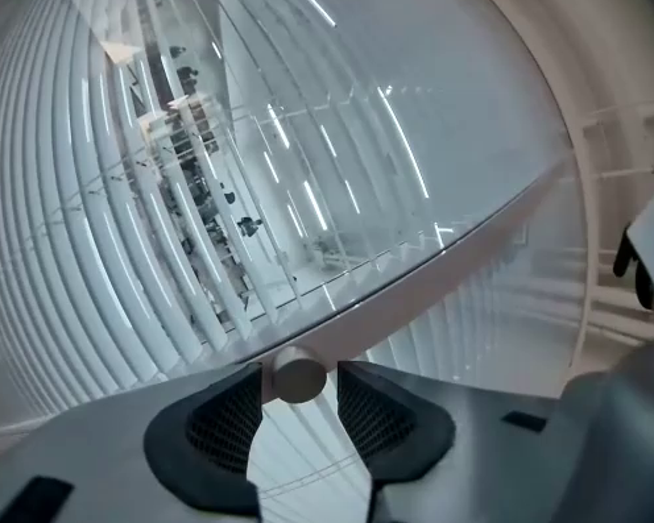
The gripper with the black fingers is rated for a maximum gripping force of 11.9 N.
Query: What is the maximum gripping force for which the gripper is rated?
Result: 11.9 N
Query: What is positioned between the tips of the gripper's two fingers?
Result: A round, greyish knob
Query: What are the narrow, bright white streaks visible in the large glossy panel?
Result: They appear to be strip lights, seen through or reflected in the panel.
Query: Can you tell how far the spot @ x=301, y=377 is from the camera in centimeters?
Result: 9.2
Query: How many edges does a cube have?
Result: Twelve edges
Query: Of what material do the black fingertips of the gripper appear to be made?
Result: Rubber or flexible plastic
